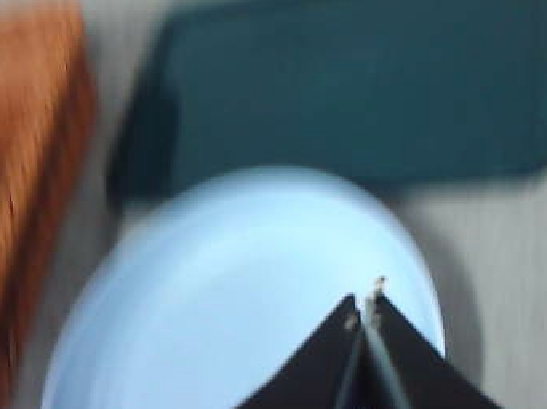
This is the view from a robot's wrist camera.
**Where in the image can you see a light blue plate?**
column 226, row 304

